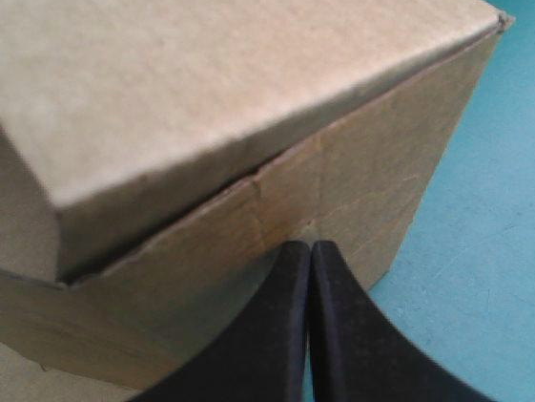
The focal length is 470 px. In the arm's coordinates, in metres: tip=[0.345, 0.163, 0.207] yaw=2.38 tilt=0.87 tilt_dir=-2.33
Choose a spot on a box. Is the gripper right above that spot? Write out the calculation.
Box: at (213, 103)
Spot straight below the gripper: (303, 344)
Gap right in the image ~ -0.017 m
Gap up in the image ~ 0.015 m
Image right, in the arm's axes = (cos(yaw), sin(yaw)) = (cos(2.38), sin(2.38)) = (-0.724, 0.690)
Image up, in the arm's axes = (-sin(yaw), cos(yaw)) = (-0.690, -0.724)
Move = gap right * image right + gap up * image up = -0.017 * (-0.724, 0.690) + 0.015 * (-0.690, -0.724) = (0.002, -0.023) m
New position = tip + move = (0.345, 0.163) + (0.002, -0.023) = (0.347, 0.140) m
Distance to move = sqrt(0.002**2 + (-0.023)**2) = 0.023 m
Lined up (within 0.02 m)? 0.023 >= 0.02, so no
